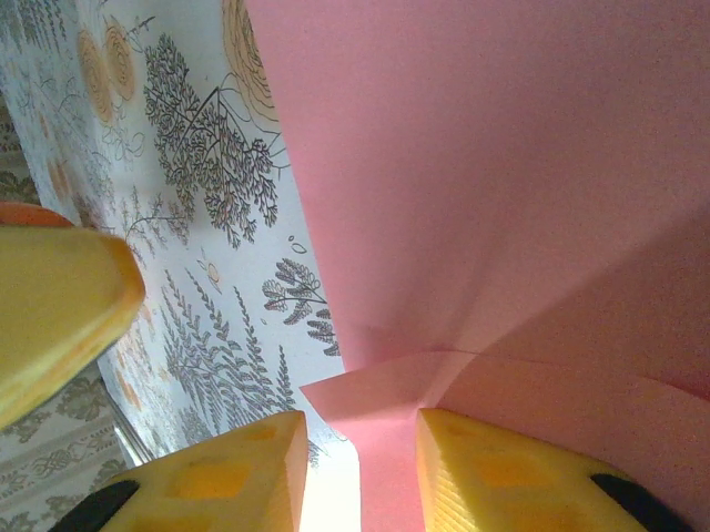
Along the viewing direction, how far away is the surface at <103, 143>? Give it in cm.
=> Roughly 21.6 cm
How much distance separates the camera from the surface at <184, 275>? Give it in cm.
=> Roughly 18.4 cm
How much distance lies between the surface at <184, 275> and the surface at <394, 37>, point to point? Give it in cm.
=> Roughly 14.5 cm
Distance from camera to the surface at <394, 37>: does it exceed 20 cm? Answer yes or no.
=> No
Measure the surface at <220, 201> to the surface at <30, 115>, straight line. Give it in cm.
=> Roughly 33.2 cm
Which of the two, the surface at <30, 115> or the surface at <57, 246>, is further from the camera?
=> The surface at <30, 115>
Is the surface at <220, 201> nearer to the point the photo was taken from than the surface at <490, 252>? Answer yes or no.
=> No
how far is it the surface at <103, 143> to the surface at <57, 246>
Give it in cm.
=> Roughly 15.9 cm
